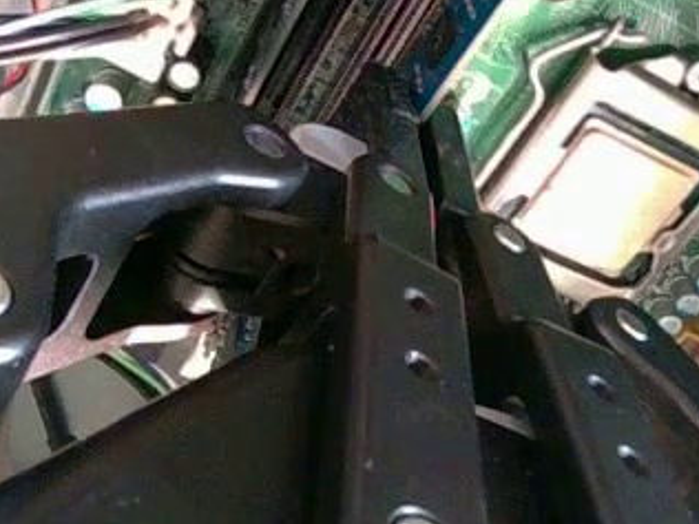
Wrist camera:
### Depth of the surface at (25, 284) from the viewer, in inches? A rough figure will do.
3 in

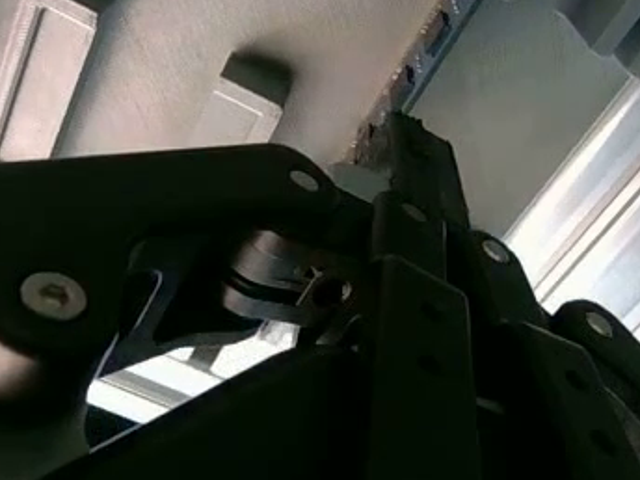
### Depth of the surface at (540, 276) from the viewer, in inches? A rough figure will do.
9 in

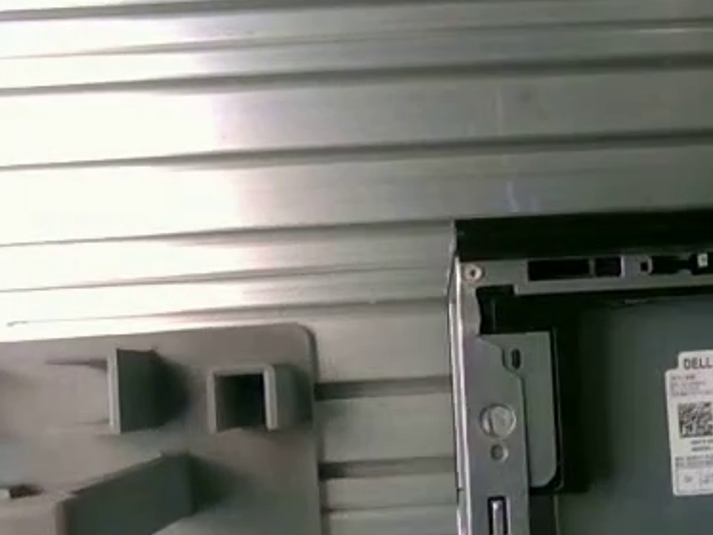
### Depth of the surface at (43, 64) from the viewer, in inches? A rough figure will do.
16 in

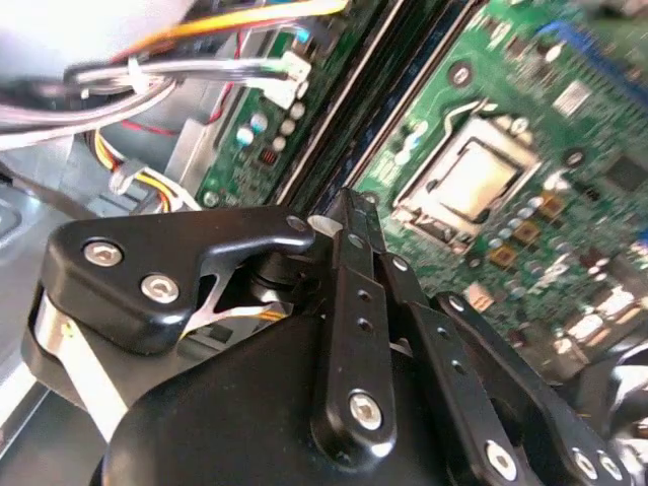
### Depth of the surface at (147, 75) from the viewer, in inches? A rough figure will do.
5 in

